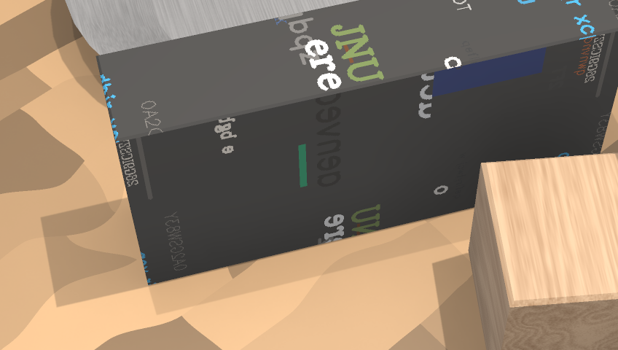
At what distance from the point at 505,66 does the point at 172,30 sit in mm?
171

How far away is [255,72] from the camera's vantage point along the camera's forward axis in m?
0.422

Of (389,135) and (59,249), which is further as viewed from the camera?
(59,249)

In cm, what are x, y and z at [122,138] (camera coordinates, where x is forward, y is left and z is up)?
(40.7, 5.9, 1.2)

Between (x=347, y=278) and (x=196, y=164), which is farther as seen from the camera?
(x=347, y=278)

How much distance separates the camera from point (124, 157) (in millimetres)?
414

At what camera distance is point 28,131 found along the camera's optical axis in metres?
0.521

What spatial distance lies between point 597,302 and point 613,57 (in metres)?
0.089

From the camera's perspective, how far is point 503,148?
46.7 cm

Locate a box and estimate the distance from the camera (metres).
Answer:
[347, 119], 0.430 metres

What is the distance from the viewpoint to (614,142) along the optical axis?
51.2 centimetres

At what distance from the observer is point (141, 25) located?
0.544 meters

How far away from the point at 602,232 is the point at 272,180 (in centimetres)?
11.2

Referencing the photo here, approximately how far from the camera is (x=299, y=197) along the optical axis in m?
0.457

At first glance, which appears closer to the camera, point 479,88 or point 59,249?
point 479,88

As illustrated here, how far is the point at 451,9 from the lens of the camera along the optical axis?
43.8 centimetres

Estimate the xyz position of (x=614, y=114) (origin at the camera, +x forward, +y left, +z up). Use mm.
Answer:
(520, -123, 24)

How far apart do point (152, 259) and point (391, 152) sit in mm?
94
